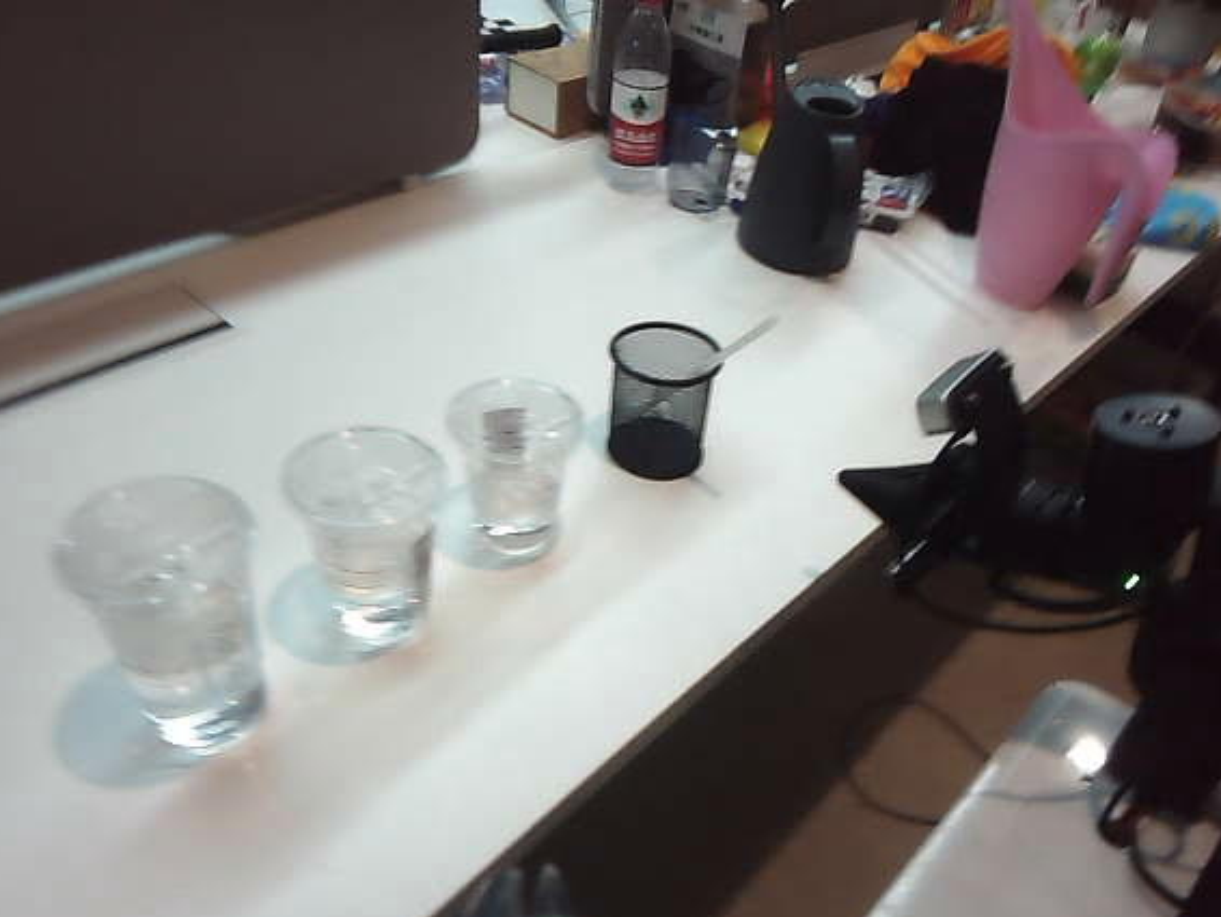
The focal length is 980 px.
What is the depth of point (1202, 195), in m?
1.417
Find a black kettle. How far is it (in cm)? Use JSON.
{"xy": [805, 175], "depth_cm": 102.6}
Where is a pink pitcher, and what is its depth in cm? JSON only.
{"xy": [1049, 160], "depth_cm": 98.8}
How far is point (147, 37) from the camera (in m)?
0.843
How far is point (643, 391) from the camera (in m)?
0.759
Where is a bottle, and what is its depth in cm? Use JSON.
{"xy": [641, 91], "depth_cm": 114.0}
